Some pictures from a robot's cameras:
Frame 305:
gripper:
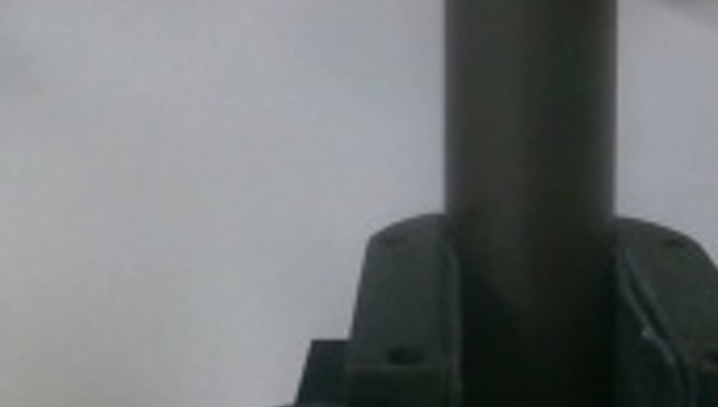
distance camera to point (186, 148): 11.2 in
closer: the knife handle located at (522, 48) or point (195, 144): the knife handle located at (522, 48)
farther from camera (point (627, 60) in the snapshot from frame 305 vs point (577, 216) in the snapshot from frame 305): point (627, 60) in the snapshot from frame 305
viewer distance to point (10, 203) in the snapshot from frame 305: 11.4 in
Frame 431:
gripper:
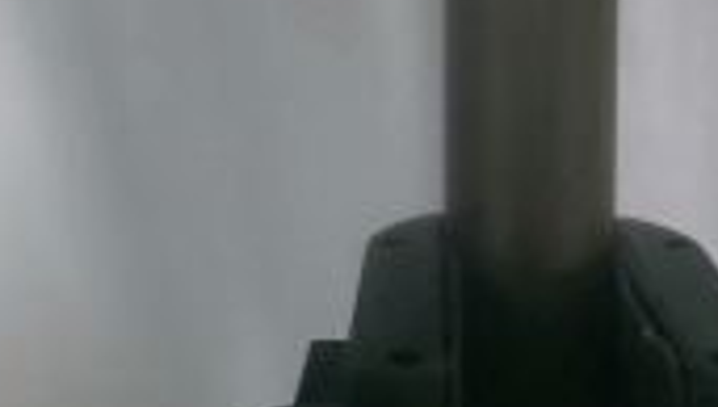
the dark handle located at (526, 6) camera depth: 3.0 in
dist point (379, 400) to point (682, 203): 3.7 in
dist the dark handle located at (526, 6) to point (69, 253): 4.7 in
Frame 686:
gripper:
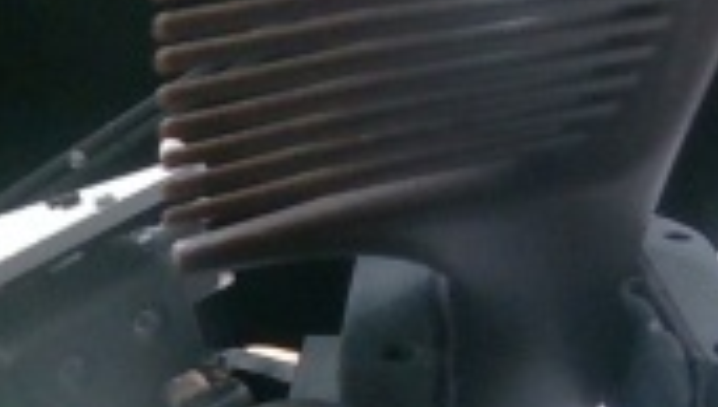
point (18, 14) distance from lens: 44.6 in
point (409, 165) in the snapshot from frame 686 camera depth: 3.0 in
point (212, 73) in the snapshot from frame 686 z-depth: 2.8 in
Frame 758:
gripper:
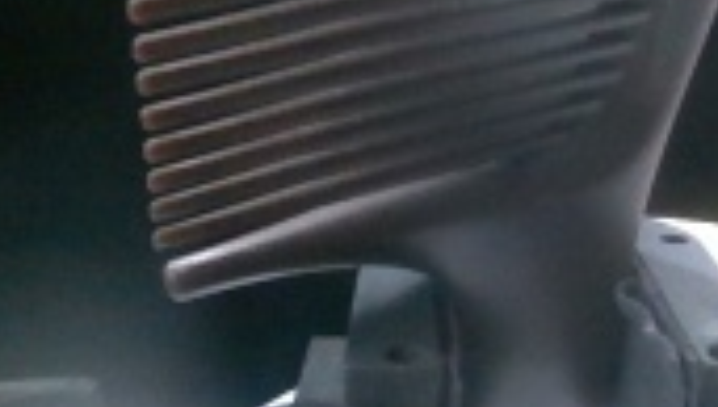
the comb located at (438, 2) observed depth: 2.7 in
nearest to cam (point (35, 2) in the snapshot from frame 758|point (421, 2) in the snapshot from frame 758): point (421, 2) in the snapshot from frame 758
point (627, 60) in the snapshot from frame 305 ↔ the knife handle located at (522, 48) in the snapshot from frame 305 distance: 7.8 in
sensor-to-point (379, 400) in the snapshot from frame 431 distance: 2.8 in
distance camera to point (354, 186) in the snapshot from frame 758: 3.0 in
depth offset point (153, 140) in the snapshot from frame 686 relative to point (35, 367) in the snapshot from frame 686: 38.9 in
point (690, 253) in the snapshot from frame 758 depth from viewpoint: 3.5 in
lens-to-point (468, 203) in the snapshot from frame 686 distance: 3.0 in
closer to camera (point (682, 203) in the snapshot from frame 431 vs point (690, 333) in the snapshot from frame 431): point (690, 333) in the snapshot from frame 431
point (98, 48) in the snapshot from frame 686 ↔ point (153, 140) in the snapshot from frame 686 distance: 5.1 in
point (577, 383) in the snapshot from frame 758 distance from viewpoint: 3.4 in
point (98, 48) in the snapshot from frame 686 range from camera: 45.9 in
